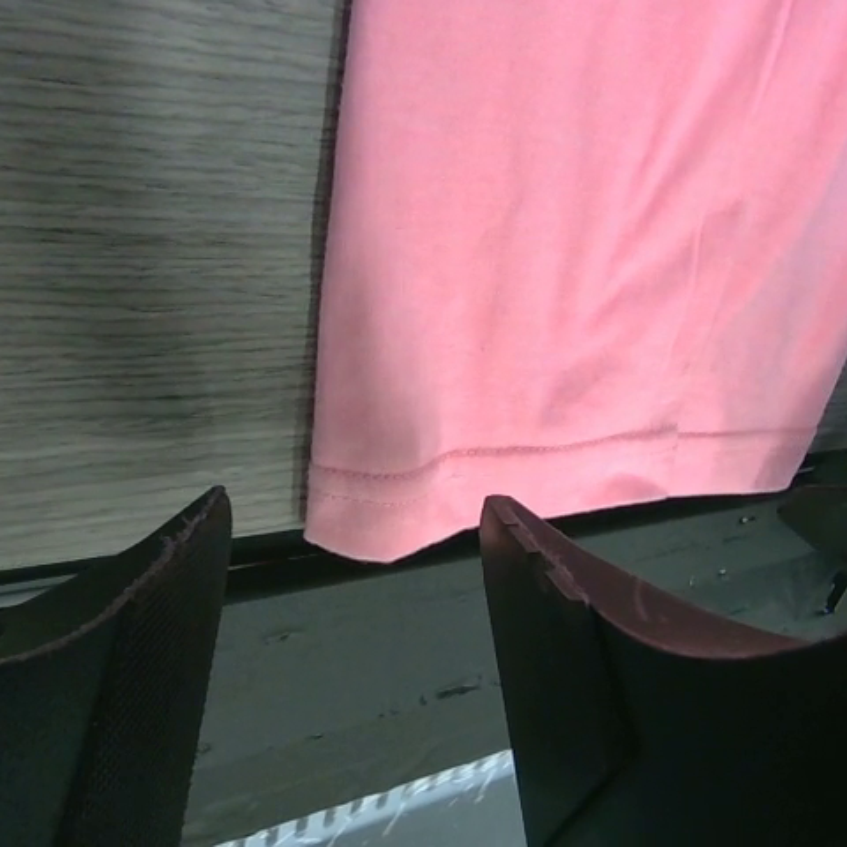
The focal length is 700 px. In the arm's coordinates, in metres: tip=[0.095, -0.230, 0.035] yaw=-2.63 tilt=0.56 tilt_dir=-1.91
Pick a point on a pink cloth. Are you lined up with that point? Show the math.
Pink cloth: at (618, 219)
Spot straight below the gripper: (323, 465)
Error right in the picture ≈ 0.081 m
Error up in the picture ≈ 0.050 m
Picture right, in the arm's axes = (cos(yaw), sin(yaw)) = (cos(-2.63), sin(-2.63)) = (-0.872, -0.490)
Picture up, in the arm's axes = (-sin(yaw), cos(yaw)) = (0.490, -0.872)
Move = error right × picture right + error up × picture up = 0.081 × (-0.872, -0.490) + 0.050 × (0.490, -0.872) = (-0.046, -0.083) m
New position = tip + move = (0.095, -0.230) + (-0.046, -0.083) = (0.049, -0.313) m
Length of the move = √((-0.046)² + (-0.083)²) = 0.095 m
Lined up (within 0.02 m)? 0.095 ≥ 0.02, so no
